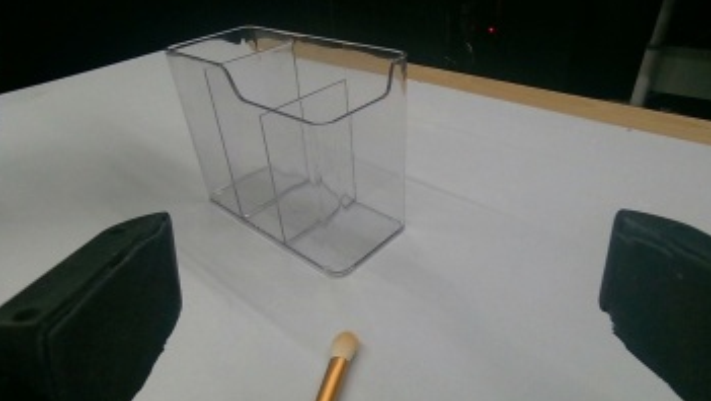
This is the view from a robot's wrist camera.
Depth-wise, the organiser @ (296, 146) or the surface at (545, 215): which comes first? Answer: the organiser @ (296, 146)
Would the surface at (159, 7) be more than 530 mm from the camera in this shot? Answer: yes
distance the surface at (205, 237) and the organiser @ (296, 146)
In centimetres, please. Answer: around 10.6 cm
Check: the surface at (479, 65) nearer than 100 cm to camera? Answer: no
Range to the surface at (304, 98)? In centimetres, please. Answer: around 22.4 cm
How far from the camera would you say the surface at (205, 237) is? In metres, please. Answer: around 0.264 m
